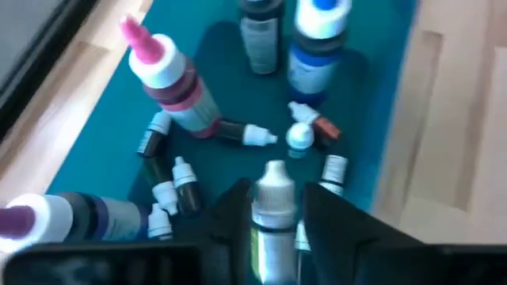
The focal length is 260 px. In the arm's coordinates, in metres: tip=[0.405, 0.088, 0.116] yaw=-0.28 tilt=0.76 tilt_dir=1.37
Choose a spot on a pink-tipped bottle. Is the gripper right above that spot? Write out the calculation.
Pink-tipped bottle: at (162, 67)
Where the gripper would land: (279, 196)
Offset right in the picture ~ -0.070 m
Offset up in the picture ~ 0.083 m
Picture right, in the arm's axes = (cos(yaw), sin(yaw)) = (cos(-0.28), sin(-0.28)) = (0.961, -0.276)
Picture up, in the arm's axes = (-sin(yaw), cos(yaw)) = (0.276, 0.961)
Move = offset right * picture right + offset up * picture up = -0.070 * (0.961, -0.276) + 0.083 * (0.276, 0.961) = (-0.044, 0.099) m
Goal = tip + move = (0.405, 0.088) + (-0.044, 0.099) = (0.361, 0.187) m
Length of the move = sqrt((-0.044)**2 + 0.099**2) = 0.108 m
Lined up (within 0.02 m)? 0.108 >= 0.02, so no
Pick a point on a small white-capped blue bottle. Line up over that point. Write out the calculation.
Small white-capped blue bottle: at (315, 50)
Where the gripper would land: (279, 196)
Offset right in the picture ~ 0.029 m
Offset up in the picture ~ 0.101 m
Picture right, in the arm's axes = (cos(yaw), sin(yaw)) = (cos(-0.28), sin(-0.28)) = (0.961, -0.276)
Picture up, in the arm's axes = (-sin(yaw), cos(yaw)) = (0.276, 0.961)
Move = offset right * picture right + offset up * picture up = 0.029 * (0.961, -0.276) + 0.101 * (0.276, 0.961) = (0.056, 0.089) m
Goal = tip + move = (0.405, 0.088) + (0.056, 0.089) = (0.461, 0.177) m
Length of the move = sqrt(0.056**2 + 0.089**2) = 0.105 m
Lined up to begin with (within 0.02 m)? 0.105 >= 0.02, so no
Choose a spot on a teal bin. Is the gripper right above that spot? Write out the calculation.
Teal bin: at (101, 171)
Where the gripper would land: (279, 196)
Offset right in the picture ~ -0.170 m
Offset up in the picture ~ 0.049 m
Picture right, in the arm's axes = (cos(yaw), sin(yaw)) = (cos(-0.28), sin(-0.28)) = (0.961, -0.276)
Picture up, in the arm's axes = (-sin(yaw), cos(yaw)) = (0.276, 0.961)
Move = offset right * picture right + offset up * picture up = -0.170 * (0.961, -0.276) + 0.049 * (0.276, 0.961) = (-0.150, 0.094) m
Goal = tip + move = (0.405, 0.088) + (-0.150, 0.094) = (0.255, 0.182) m
Length of the move = sqrt((-0.150)**2 + 0.094**2) = 0.177 m
Lined up (within 0.02 m)? 0.177 >= 0.02, so no
